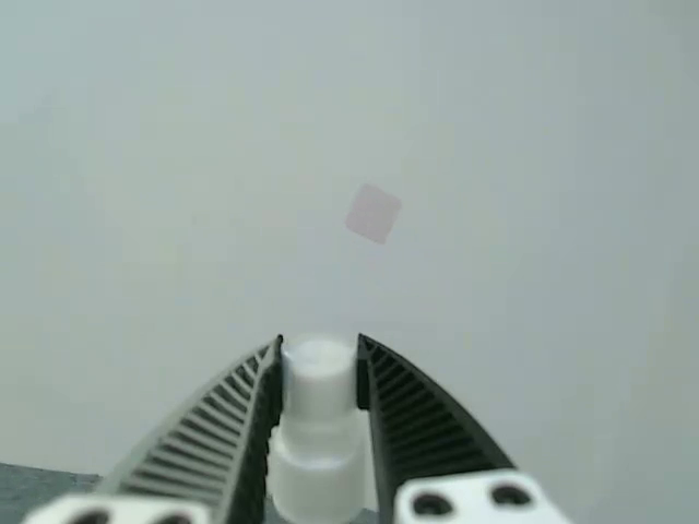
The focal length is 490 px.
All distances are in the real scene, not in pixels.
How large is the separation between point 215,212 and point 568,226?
0.416 metres

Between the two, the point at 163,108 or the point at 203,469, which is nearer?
the point at 203,469

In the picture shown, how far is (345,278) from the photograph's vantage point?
1.836 feet

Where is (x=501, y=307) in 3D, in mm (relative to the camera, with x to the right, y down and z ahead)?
(190, 51, 608)

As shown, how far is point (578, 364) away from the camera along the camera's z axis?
0.647 m

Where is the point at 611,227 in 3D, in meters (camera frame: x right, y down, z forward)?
(0.324, -0.047, 0.608)

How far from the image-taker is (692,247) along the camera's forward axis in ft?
2.074

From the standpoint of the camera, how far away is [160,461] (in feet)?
0.274

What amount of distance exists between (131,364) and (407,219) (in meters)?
0.336

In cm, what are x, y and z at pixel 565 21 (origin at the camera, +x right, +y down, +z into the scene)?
(22.9, -25.7, 52.0)

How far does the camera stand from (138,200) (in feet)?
1.585

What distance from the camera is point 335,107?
51.2cm

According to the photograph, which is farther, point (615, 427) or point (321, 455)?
point (615, 427)

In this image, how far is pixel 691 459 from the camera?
0.718m

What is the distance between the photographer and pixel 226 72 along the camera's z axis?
0.478 m

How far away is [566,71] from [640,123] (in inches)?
4.56

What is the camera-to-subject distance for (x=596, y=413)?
665 mm

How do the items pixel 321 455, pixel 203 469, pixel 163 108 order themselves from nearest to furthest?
pixel 203 469 → pixel 321 455 → pixel 163 108

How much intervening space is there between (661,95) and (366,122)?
348 mm

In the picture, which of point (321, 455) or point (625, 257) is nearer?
point (321, 455)

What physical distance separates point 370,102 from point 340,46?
0.062 metres

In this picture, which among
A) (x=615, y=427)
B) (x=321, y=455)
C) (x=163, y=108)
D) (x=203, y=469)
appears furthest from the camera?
(x=615, y=427)

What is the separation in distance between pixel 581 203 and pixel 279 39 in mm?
395
